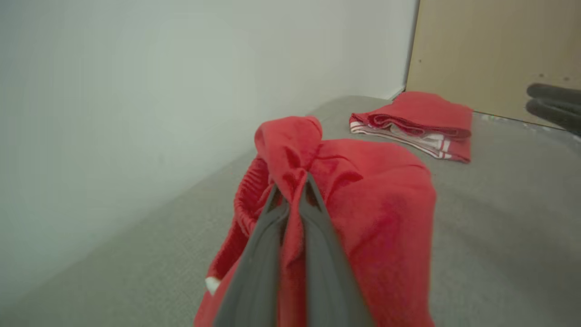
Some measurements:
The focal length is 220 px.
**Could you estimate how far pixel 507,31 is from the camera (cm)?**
Roughly 69.3 cm.

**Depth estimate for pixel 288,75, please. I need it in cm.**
About 59.1 cm from the camera.

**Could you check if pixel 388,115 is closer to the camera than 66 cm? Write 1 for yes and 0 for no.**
1

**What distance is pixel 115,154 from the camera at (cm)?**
36.8 cm, roughly.

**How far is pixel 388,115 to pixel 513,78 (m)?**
I get 0.805 m.

